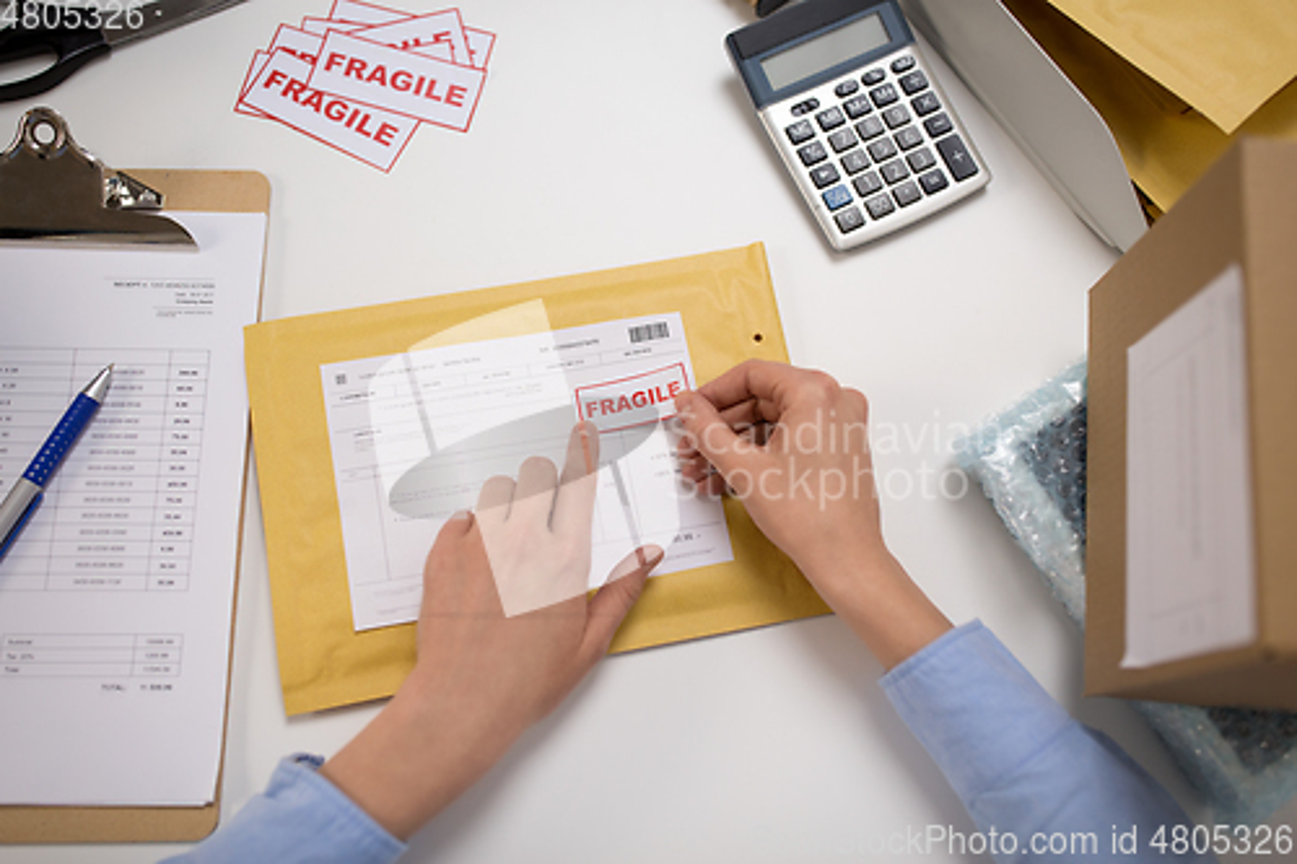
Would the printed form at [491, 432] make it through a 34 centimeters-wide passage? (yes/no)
Yes
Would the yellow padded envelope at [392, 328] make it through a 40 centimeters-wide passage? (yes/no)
Yes
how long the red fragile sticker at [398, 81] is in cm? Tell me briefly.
I'd put the red fragile sticker at [398, 81] at 8.9 centimeters.
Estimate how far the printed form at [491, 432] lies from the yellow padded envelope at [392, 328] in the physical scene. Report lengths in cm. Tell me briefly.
I get 7.3 centimeters.
